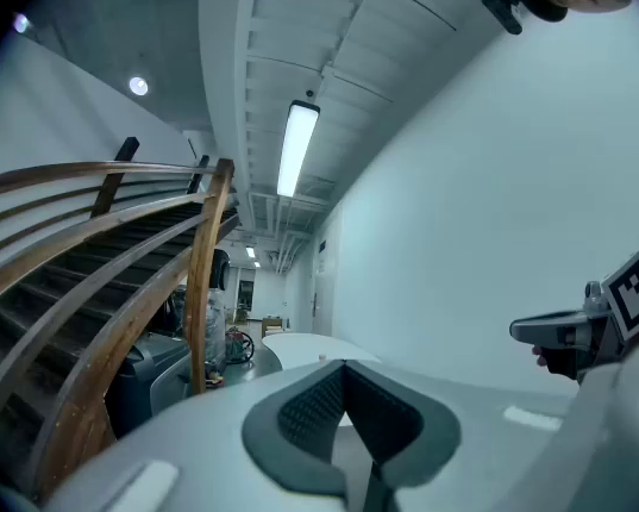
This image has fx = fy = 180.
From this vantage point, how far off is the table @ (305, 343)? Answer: 115.6 centimetres
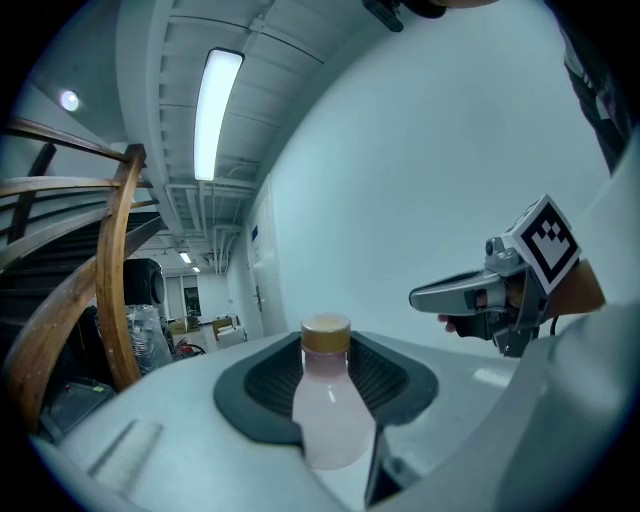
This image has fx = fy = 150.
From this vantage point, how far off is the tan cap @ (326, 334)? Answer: 8.2 centimetres
